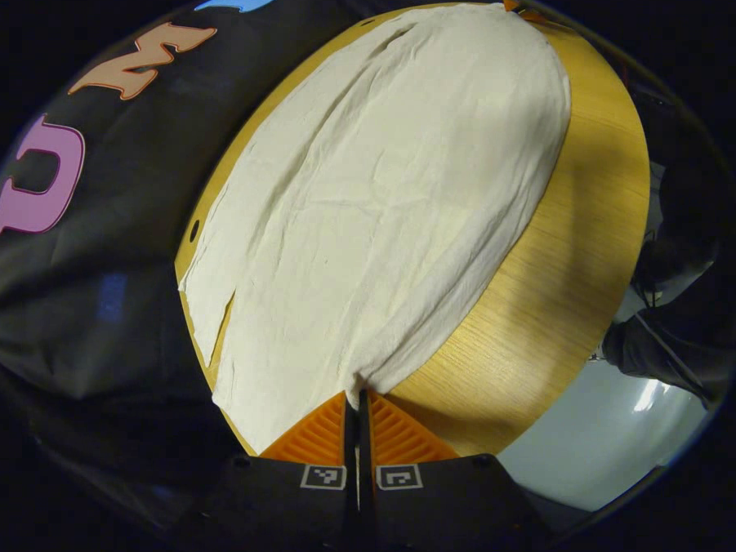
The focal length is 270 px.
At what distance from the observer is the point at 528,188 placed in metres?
0.106

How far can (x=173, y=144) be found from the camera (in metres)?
0.395

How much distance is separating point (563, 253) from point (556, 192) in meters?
0.036

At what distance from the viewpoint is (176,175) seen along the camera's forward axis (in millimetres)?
448

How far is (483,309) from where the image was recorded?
0.114 m

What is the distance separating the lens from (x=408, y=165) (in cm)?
15.6

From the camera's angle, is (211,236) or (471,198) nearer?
(471,198)

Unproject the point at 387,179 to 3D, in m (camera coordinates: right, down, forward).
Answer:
(0.013, -0.073, 0.163)

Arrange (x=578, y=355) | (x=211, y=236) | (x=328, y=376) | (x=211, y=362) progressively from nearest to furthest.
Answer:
(x=578, y=355), (x=328, y=376), (x=211, y=362), (x=211, y=236)

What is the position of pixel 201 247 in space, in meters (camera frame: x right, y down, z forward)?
(-0.302, -0.062, 0.405)

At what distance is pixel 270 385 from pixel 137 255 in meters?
0.556

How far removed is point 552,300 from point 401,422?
0.091m

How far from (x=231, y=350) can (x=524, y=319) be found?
274 mm

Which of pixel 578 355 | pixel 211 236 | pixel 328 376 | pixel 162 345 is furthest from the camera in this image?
pixel 162 345

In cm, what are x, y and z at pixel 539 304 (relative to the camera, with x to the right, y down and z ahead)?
(7.6, 1.3, 9.7)

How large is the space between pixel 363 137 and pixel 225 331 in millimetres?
274

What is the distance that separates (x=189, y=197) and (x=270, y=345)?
1.827 feet

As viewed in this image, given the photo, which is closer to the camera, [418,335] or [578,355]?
[578,355]

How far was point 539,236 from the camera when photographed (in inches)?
4.03

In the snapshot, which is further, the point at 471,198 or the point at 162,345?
the point at 162,345

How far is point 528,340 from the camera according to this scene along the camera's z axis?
9.7cm

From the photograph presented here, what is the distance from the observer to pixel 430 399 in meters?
0.117

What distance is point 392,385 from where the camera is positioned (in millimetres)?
132
